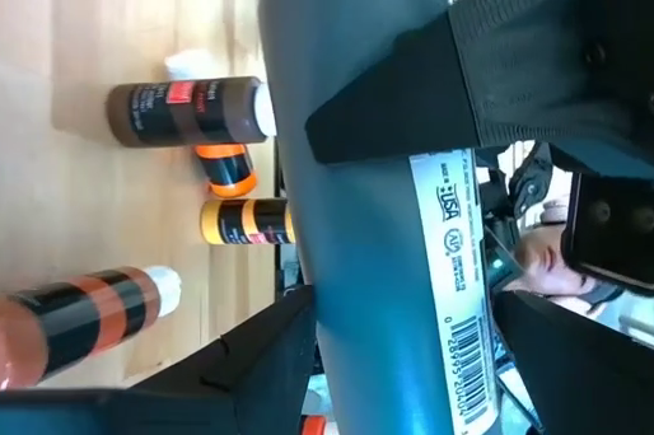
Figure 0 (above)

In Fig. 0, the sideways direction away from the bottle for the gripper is right.
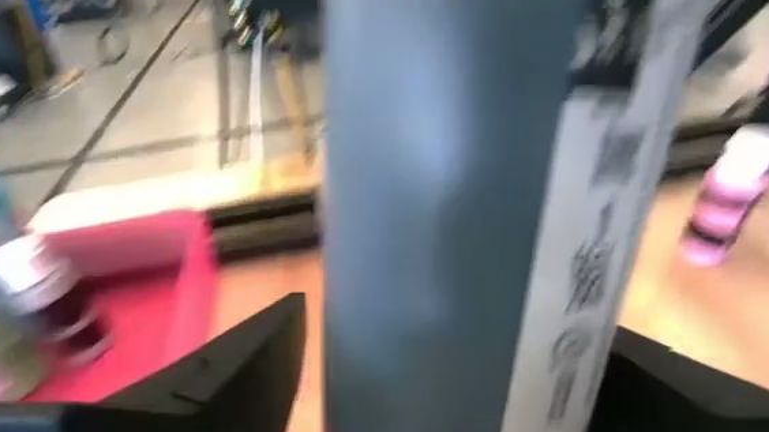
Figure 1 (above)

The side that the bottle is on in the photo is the right.
